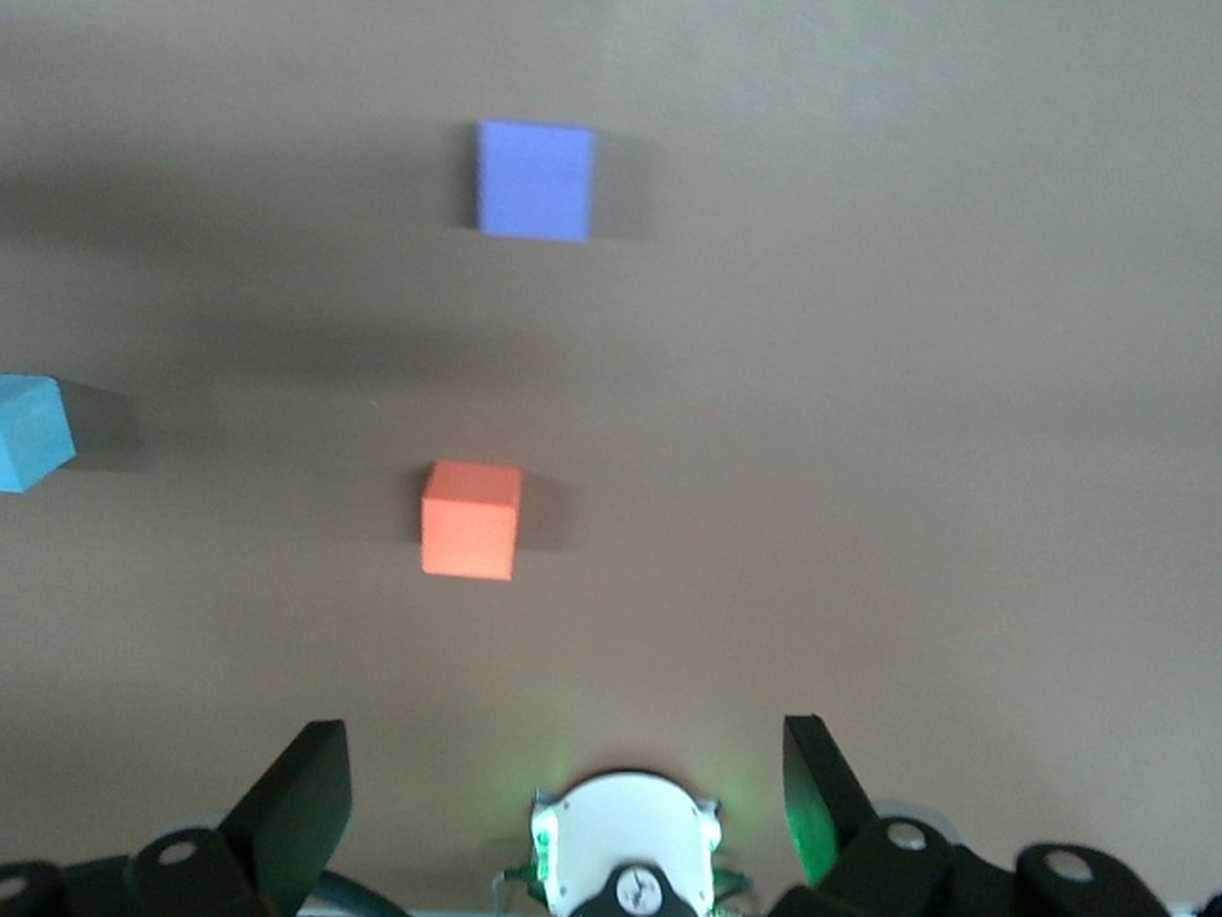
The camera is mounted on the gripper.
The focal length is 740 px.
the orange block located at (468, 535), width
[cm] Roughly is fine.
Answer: 6 cm
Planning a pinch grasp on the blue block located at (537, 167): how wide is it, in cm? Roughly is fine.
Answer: 6 cm
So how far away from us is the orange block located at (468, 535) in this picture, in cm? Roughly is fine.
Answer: 51 cm
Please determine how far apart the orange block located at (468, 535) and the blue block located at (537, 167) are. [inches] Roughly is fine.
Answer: 10 in
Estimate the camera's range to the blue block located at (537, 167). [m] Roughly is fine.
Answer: 0.40 m
